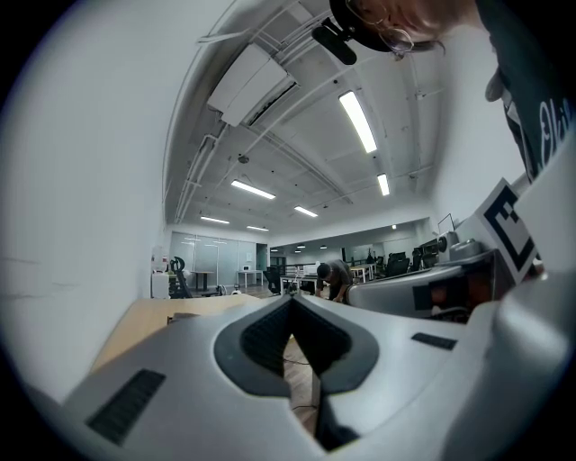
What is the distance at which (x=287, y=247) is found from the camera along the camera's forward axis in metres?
5.877

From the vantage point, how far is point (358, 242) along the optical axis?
16.438ft

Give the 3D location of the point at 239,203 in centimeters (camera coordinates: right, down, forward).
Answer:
(-192.7, -107.9, 510.8)

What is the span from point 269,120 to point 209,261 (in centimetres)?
493.0

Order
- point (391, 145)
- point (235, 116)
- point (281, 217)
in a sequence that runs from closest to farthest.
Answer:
point (235, 116) < point (391, 145) < point (281, 217)

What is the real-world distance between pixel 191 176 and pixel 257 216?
145.63 inches

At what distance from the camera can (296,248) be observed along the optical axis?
579.2cm

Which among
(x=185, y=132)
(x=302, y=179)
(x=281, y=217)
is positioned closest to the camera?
(x=185, y=132)

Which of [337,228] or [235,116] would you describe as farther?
[337,228]

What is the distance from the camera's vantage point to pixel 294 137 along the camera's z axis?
7.634 ft

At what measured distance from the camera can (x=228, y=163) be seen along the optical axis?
301.1 cm

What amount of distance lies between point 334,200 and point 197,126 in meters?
4.408

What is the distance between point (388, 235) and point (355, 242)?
52.28 inches

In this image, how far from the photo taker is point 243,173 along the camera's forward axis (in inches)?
135.45

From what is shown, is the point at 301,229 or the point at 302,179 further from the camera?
the point at 301,229

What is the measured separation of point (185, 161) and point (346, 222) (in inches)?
214.23

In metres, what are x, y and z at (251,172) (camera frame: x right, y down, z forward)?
(-1.009, -1.574, 3.440)

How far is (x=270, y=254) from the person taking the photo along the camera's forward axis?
18.889 ft

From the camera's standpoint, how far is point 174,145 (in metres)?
1.455

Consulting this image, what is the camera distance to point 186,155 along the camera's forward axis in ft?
7.984

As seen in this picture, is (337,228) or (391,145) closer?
(391,145)

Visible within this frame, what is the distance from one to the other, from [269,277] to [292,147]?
3.217 meters

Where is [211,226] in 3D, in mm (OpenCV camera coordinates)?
(-3048, -155, 4894)
